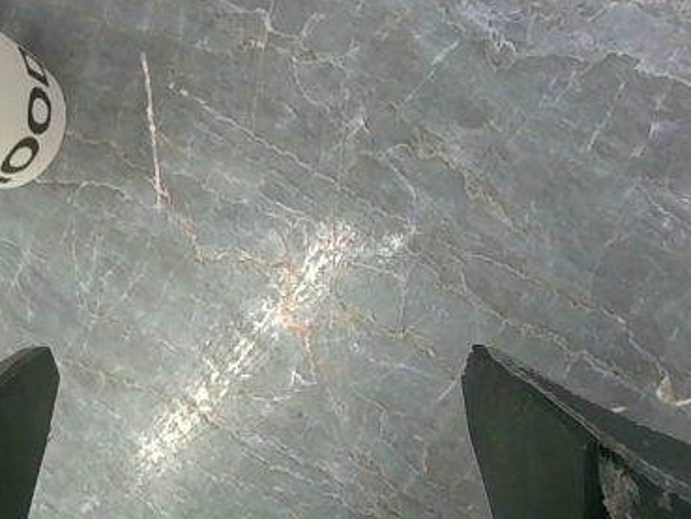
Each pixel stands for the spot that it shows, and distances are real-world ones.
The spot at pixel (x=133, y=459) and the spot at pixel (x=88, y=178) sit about 12.3 cm from each other.
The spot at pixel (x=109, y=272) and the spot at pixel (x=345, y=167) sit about 11.1 cm from each other.
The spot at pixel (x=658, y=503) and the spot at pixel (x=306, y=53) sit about 24.5 cm from each other.
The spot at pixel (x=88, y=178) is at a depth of 31.4 cm.
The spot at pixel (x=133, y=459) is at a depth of 29.7 cm.
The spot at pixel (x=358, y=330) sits 28.1 cm from the camera.
